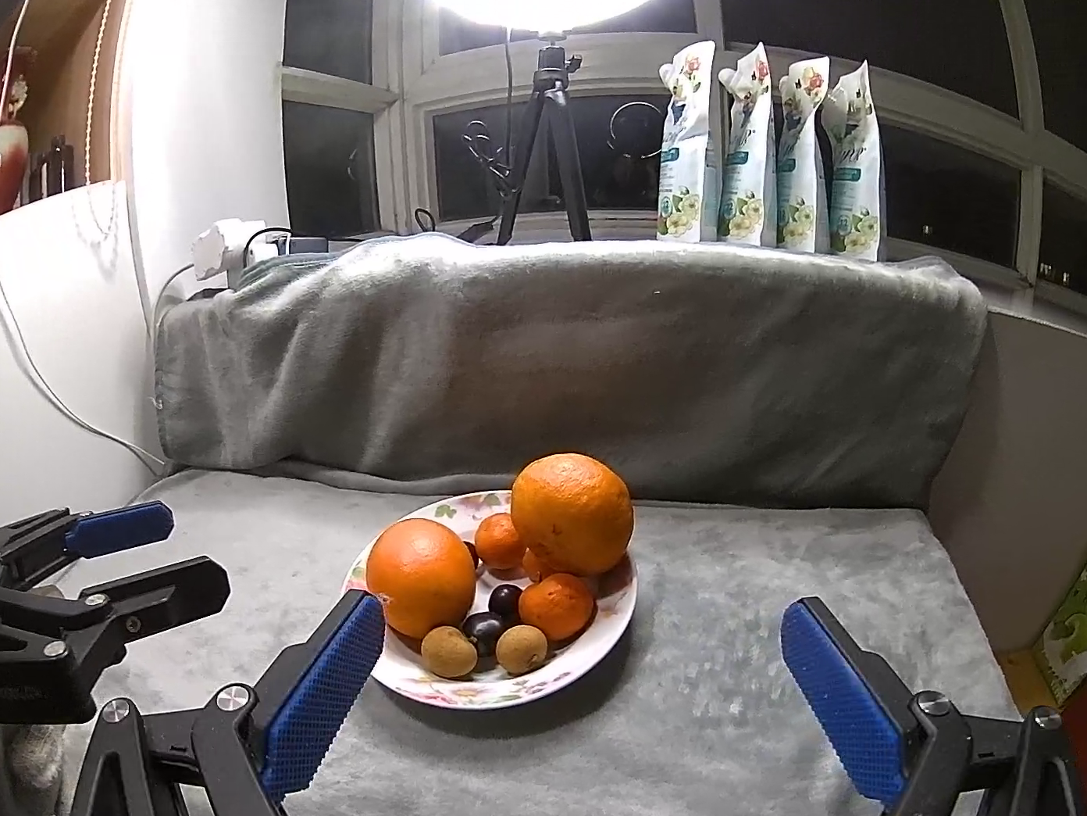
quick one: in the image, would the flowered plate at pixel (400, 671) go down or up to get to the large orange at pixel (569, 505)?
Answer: up
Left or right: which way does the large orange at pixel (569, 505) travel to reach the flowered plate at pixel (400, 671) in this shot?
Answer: left
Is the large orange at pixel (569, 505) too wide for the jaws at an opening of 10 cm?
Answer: no
